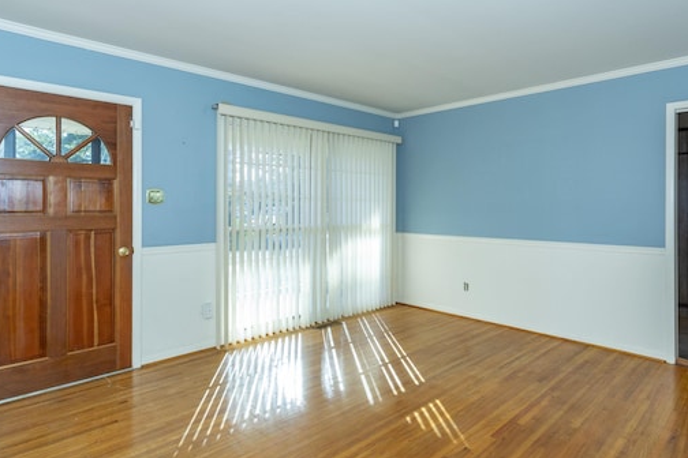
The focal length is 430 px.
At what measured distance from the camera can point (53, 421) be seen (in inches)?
118

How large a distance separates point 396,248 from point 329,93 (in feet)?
7.81

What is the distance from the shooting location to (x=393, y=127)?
19.9ft

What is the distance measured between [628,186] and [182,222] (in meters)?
4.24

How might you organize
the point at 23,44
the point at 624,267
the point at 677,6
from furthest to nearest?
the point at 624,267
the point at 23,44
the point at 677,6

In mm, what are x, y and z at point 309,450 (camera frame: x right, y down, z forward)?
(-191, 1265, 2540)

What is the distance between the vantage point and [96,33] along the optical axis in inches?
133

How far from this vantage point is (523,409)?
9.60 ft

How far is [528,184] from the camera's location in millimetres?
4689

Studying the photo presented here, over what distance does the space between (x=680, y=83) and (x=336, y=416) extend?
4021mm

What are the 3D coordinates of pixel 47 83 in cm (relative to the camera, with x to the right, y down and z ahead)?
(-222, -110, 336)

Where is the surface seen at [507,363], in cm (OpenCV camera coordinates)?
(146, 120, 380)

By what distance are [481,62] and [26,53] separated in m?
3.63

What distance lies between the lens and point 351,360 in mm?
3954

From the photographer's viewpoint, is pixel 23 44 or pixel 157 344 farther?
pixel 157 344

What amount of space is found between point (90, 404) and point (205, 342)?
3.82 ft

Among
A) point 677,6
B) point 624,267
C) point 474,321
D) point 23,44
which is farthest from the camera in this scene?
point 474,321

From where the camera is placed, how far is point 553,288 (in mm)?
4491

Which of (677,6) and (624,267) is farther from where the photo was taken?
(624,267)

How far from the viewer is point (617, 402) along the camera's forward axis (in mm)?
2984

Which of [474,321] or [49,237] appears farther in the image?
[474,321]

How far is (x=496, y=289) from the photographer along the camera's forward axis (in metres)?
4.99

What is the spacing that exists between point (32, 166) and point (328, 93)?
2.94 meters
